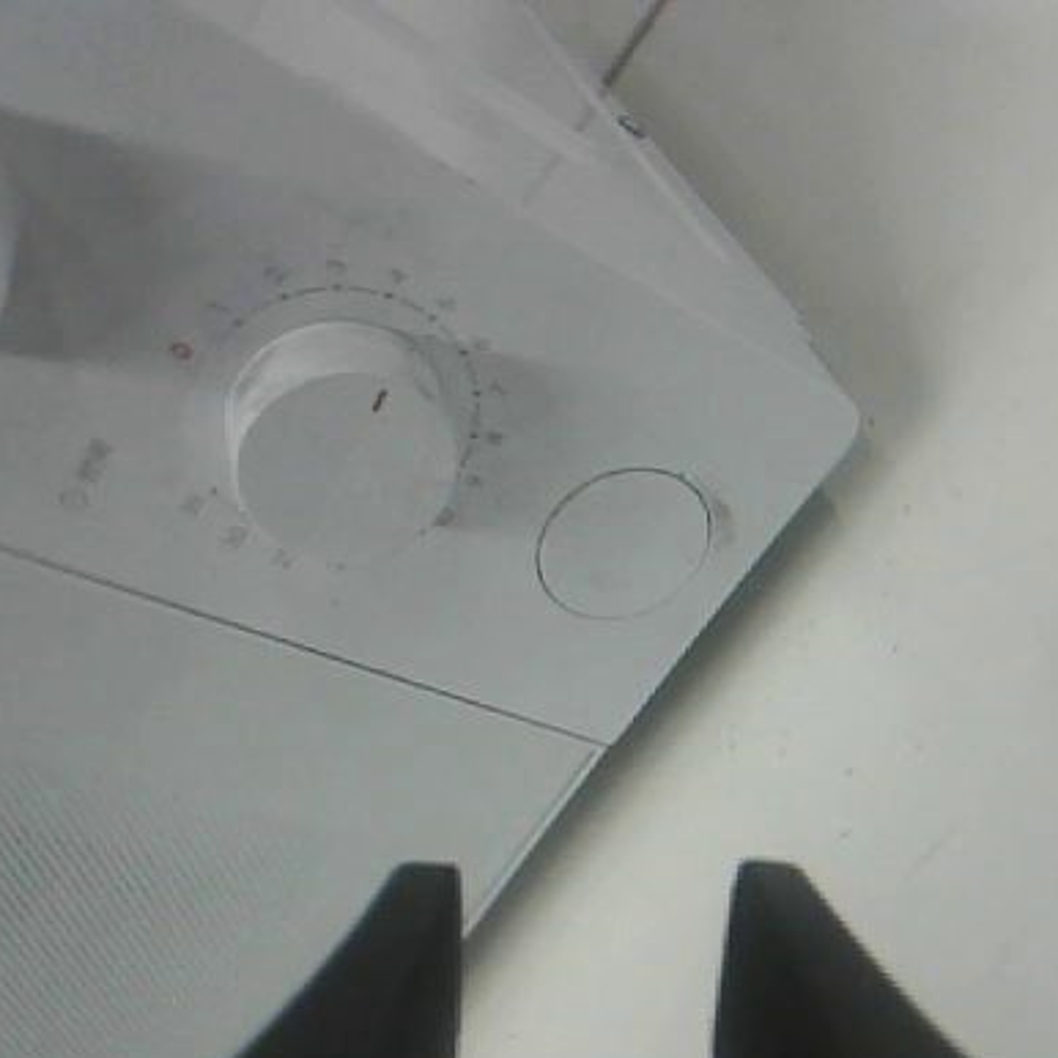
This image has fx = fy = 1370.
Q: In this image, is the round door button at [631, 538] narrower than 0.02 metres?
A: no
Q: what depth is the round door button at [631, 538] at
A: 0.265 metres
